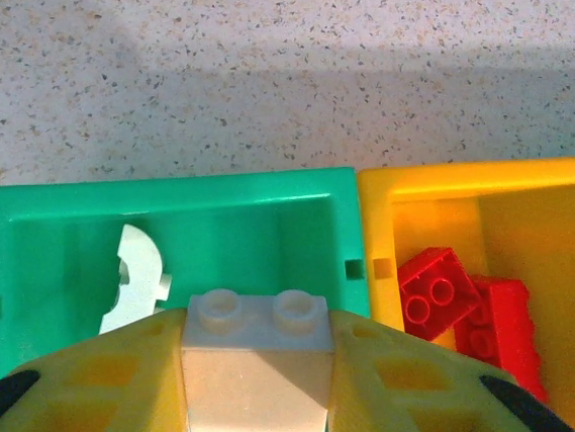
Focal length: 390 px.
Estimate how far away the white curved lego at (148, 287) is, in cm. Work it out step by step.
True span ≈ 2.1 cm
Endpoints: (119, 280), (169, 292)
Span in the image = sqrt((169 - 119)^2 + (292 - 280)^2) = 51 px
Depth = focal length * true span / span in the image = 390 * 2.1 / 51 = 16.1 cm
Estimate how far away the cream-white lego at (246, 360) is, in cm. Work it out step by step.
True span ≈ 3.1 cm
Endpoints: (182, 360), (331, 360)
Span in the image = 331 - 182 = 149 px
Depth = focal length * true span / span in the image = 390 * 3.1 / 149 = 8.1 cm
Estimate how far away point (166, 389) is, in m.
0.072
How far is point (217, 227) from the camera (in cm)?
19.6
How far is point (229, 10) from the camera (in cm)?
21.9
